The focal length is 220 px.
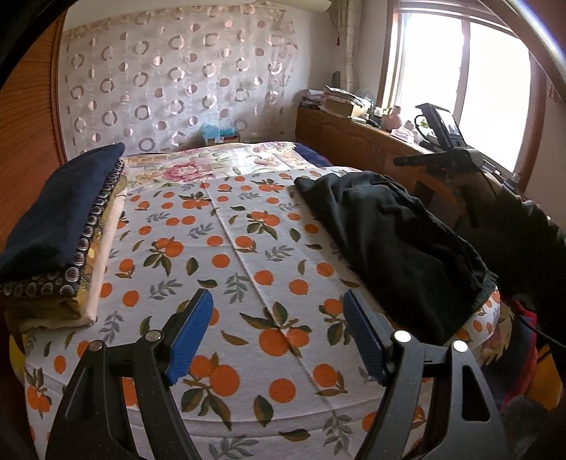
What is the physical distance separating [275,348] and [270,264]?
3.95 inches

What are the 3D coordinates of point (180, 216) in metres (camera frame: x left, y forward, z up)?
(0.142, 0.300, 0.032)

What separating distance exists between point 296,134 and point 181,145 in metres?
1.218

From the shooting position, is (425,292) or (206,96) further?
(206,96)

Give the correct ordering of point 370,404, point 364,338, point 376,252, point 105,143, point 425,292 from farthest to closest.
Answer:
1. point 105,143
2. point 376,252
3. point 425,292
4. point 370,404
5. point 364,338

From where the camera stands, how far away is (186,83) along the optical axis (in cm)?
142.0

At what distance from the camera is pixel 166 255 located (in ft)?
0.784

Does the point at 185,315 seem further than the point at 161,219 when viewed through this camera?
No

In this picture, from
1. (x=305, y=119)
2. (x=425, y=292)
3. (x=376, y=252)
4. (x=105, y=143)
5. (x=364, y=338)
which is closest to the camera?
(x=364, y=338)

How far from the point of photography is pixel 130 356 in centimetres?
6.0

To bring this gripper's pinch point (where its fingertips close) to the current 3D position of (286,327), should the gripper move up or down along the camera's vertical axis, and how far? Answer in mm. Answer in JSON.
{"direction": "down", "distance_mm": 45}

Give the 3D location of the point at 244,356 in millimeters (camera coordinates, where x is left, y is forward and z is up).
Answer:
(27, 161, -97)

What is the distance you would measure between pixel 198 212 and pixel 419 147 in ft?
5.187

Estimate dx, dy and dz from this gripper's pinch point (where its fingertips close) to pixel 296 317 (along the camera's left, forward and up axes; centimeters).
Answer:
(-1.8, 6.4, -3.9)

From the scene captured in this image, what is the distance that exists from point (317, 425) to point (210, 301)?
0.124 m

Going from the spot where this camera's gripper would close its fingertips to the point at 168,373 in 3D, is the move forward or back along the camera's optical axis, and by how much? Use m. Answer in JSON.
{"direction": "back", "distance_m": 0.073}

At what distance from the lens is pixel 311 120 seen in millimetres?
1933

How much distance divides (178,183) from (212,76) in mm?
1319

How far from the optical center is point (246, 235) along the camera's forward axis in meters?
0.281

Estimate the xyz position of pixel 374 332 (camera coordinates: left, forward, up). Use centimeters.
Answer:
(-3.8, 7.5, -3.7)

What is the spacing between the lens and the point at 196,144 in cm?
182.7

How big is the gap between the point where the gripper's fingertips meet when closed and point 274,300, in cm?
8.2

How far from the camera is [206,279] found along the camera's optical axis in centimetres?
22.1

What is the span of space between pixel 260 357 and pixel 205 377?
0.049 m

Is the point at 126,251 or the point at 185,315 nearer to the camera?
the point at 185,315

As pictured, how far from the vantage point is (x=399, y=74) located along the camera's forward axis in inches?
52.89

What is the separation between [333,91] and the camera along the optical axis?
5.125 ft
